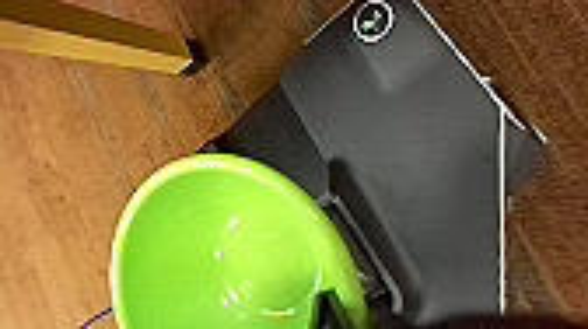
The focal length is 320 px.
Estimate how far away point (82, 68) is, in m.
1.26
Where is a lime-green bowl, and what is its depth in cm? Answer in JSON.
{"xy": [232, 246], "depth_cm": 16.4}
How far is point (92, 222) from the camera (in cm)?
138.5
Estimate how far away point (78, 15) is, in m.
0.63
